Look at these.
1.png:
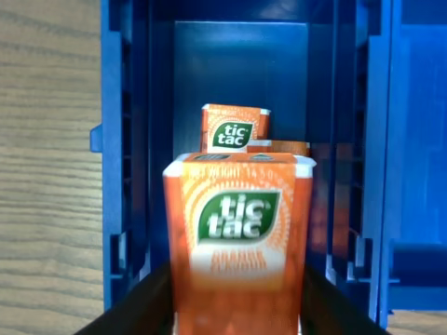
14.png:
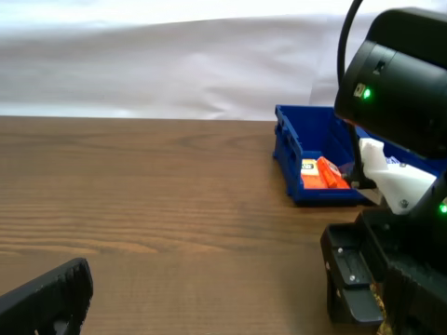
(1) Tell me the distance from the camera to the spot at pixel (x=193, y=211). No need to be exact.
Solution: It's about 382 millimetres away.
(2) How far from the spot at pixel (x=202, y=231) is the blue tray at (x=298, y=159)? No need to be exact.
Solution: Best guess: 145 millimetres.
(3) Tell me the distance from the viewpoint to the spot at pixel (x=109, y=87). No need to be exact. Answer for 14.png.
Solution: Roughly 595 millimetres.
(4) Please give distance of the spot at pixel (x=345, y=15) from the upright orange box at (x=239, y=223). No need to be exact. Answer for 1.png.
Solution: Just about 101 millimetres.
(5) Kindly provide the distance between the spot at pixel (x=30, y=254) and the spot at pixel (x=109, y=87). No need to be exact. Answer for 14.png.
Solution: Somewhere around 373 millimetres.
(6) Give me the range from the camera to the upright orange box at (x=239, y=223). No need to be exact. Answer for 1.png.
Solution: About 78 millimetres.
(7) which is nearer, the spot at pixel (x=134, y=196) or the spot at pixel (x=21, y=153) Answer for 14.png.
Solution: It looks like the spot at pixel (x=134, y=196) is nearer.
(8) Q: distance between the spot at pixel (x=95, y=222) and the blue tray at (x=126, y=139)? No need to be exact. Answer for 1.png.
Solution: approx 104 millimetres
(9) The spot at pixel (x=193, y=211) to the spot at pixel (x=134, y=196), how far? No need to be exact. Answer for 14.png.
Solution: Around 84 millimetres.
